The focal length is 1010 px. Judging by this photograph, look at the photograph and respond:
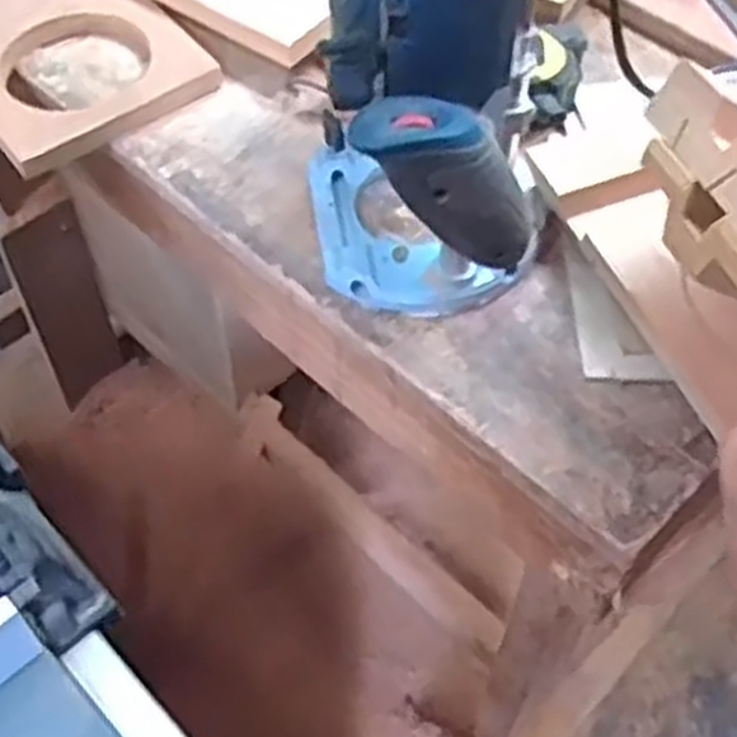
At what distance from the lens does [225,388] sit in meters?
1.328

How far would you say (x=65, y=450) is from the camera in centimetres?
157.0

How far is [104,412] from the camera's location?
5.179ft

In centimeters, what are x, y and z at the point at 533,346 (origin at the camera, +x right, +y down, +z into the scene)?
(10.4, -1.4, 64.3)

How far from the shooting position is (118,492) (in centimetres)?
160.4

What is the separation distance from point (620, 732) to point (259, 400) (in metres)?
0.629

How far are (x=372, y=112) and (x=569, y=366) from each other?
23.4 centimetres

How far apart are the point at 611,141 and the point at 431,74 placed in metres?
0.258

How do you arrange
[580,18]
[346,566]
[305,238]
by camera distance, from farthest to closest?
[346,566] → [580,18] → [305,238]

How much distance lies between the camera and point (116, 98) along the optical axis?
766mm

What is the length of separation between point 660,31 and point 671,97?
30.3cm

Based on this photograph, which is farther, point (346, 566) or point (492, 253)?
point (346, 566)

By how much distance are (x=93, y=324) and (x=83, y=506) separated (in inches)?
11.92

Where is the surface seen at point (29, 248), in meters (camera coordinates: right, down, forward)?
(-0.451, -0.160, 1.335)

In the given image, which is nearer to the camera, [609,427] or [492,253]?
[492,253]

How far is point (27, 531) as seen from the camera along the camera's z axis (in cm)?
49.7

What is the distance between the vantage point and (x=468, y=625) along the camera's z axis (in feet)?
3.958

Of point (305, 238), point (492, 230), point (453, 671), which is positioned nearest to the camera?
point (492, 230)

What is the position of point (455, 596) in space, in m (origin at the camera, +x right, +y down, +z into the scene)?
(0.104, 0.273, 1.214)

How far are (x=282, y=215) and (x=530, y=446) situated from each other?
0.243m

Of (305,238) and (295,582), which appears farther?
(295,582)

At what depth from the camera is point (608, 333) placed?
0.640 m

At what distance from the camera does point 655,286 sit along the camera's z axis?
598 mm
